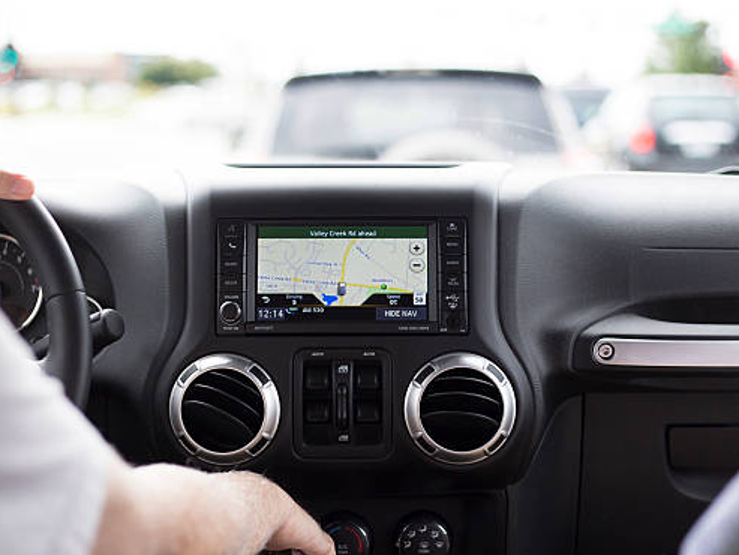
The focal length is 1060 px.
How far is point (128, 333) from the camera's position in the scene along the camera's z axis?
2.14 m

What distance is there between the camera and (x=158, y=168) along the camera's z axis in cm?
231

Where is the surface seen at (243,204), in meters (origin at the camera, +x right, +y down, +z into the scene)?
(-0.25, -0.15, 2.13)

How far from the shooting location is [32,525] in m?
0.97

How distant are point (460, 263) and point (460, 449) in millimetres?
370

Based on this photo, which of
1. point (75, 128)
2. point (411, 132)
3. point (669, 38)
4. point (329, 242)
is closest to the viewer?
point (329, 242)

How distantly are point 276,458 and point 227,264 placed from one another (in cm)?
40

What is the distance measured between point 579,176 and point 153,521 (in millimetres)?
1383

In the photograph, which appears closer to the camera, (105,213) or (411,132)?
(105,213)

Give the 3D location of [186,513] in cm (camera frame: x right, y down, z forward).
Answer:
(-21, 27, 121)

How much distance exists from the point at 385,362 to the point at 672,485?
672 millimetres

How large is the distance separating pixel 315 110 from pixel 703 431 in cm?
232

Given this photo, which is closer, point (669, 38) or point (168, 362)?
point (168, 362)

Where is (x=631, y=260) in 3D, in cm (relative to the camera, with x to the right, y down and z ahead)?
(52, -3, 213)

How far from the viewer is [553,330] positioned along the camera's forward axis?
215cm

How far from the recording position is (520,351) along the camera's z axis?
2142 mm

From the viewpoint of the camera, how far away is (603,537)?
228 centimetres

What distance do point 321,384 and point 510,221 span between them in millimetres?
506

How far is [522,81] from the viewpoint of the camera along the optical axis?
13.5 feet

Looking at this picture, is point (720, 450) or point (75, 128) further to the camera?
point (75, 128)

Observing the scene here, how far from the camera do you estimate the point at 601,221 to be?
2149 mm

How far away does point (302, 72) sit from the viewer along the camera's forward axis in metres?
4.21

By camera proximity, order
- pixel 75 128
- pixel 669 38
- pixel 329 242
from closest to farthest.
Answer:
pixel 329 242 → pixel 75 128 → pixel 669 38
